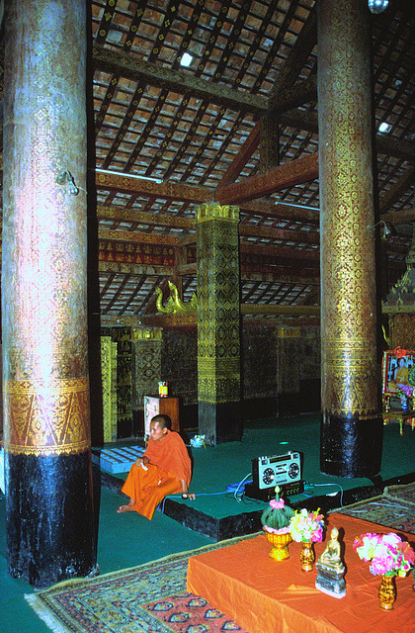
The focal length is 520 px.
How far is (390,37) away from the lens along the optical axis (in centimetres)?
873

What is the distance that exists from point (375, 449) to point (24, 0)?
548 cm

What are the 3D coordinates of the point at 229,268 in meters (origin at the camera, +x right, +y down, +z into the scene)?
(0.37, -0.79, 8.63)

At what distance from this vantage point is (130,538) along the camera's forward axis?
4617mm

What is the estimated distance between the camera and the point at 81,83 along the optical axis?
154 inches

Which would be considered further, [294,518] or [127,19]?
[127,19]

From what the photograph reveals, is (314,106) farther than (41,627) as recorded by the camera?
Yes

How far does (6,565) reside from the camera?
4004 mm

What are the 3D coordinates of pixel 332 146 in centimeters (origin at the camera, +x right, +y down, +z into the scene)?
(145, -196, 606)

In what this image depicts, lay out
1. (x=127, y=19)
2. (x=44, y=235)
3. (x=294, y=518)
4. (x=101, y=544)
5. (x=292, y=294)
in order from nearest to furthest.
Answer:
(x=294, y=518)
(x=44, y=235)
(x=101, y=544)
(x=127, y=19)
(x=292, y=294)

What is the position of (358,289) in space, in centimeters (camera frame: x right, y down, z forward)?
(171, -31, 596)

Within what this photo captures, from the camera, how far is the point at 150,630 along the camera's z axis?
3.11 meters

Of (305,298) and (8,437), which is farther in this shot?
(305,298)

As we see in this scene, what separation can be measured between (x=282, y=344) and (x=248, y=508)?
311 inches

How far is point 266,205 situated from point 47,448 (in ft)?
24.6

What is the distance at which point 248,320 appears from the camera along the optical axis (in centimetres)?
1208

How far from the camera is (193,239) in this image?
12.1m

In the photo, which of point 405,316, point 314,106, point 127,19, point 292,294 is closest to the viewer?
point 127,19

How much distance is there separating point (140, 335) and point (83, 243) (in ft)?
19.4

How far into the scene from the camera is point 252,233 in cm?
1178

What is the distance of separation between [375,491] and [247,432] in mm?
3917

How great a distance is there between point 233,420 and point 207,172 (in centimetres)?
451

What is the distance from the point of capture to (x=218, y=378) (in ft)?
27.5
